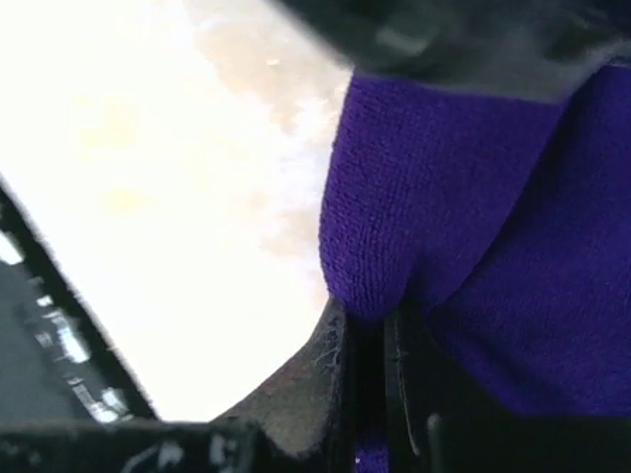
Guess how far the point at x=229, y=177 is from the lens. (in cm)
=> 15.9 cm
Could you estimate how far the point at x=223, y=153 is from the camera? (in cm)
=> 15.8 cm
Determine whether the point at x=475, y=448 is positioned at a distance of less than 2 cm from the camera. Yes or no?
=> no
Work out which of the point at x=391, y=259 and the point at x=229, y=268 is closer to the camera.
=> the point at x=391, y=259
